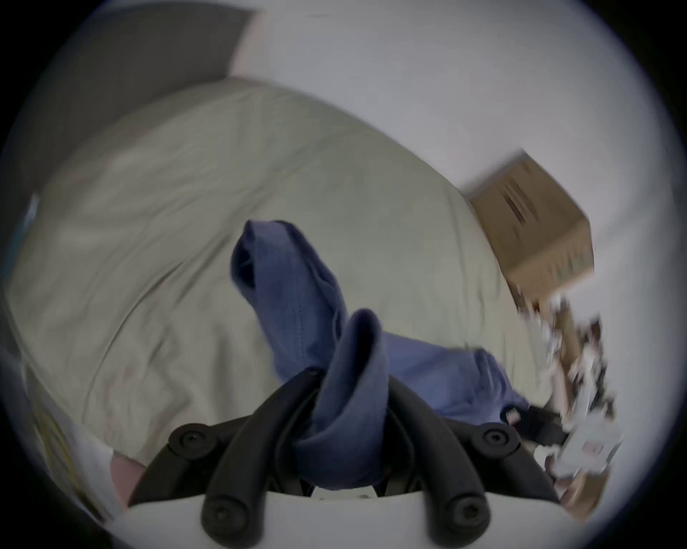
What's the range from the camera to the point at (390, 213) (centimetres)?
44.9 cm

Between the point at (433, 275) and the point at (225, 400), which is at greater depth?
the point at (433, 275)

In this picture, how far from the camera is the point at (213, 304) (centimetres)?
19.4 cm

Check whether the point at (284, 116) lies at a greater depth than the point at (511, 229).
no

What's the distance from my viewpoint to the point at (407, 333) (centimetres)?
30.1 cm

